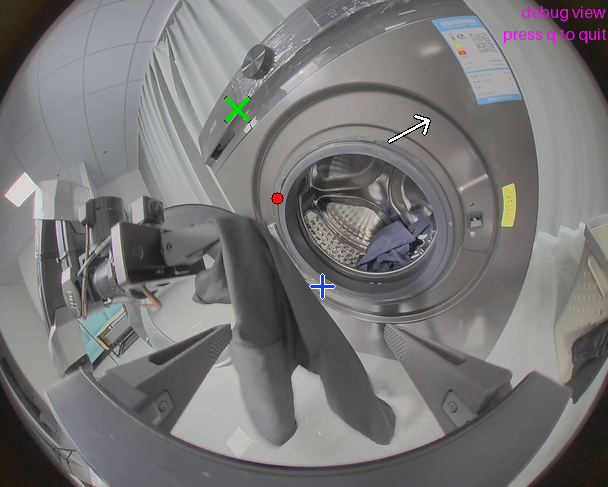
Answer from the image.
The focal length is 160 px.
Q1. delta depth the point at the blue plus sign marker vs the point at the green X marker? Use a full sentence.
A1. Taking the point at the green X marker as the reference, the point at the blue plus sign marker is farther away by 18.3 centimetres.

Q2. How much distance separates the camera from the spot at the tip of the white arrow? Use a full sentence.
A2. Along the camera's viewing axis, the spot at the tip of the white arrow is 12.9 centimetres out.

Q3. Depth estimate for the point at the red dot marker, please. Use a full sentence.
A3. The depth of the point at the red dot marker is 32.7 centimetres.

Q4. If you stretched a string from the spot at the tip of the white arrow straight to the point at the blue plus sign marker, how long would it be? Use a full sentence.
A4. The 3D distance between the spot at the tip of the white arrow and the point at the blue plus sign marker comes to 38.8 centimetres.

